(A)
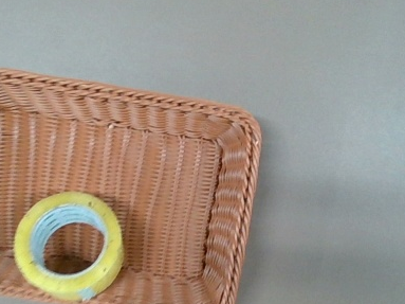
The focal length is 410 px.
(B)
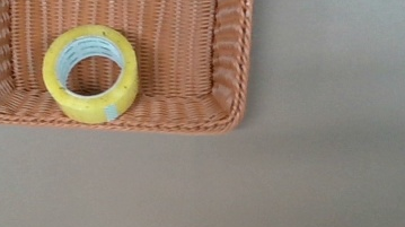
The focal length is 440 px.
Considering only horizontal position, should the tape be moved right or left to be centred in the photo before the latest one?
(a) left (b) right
b
